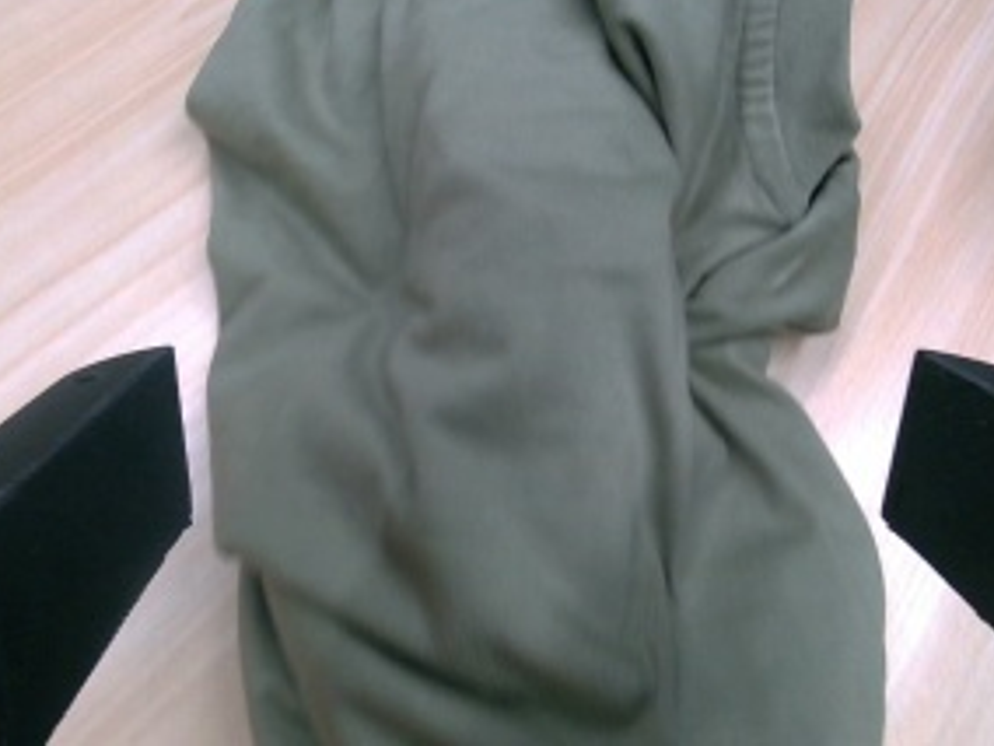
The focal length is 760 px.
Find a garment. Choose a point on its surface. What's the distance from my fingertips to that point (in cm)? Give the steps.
Where the fingertips would meet: pixel (534, 376), depth ≈ 11.4 cm
Garment: pixel (516, 362), depth ≈ 13.1 cm
Ahead = object depth - fingertip depth = 13.1 - 11.4 = 1.7 cm
Right of the fingertips ≈ -0.2 cm
Down from the fingertips ≈ -0.1 cm
Total distance = sqrt(ahead^2 + right^2 + down^2) = sqrt(1.7^2 + (-0.2)^2 + (-0.1)^2) = 1.7 cm
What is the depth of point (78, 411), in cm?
7.3
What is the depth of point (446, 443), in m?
0.131
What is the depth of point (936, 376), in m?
0.085
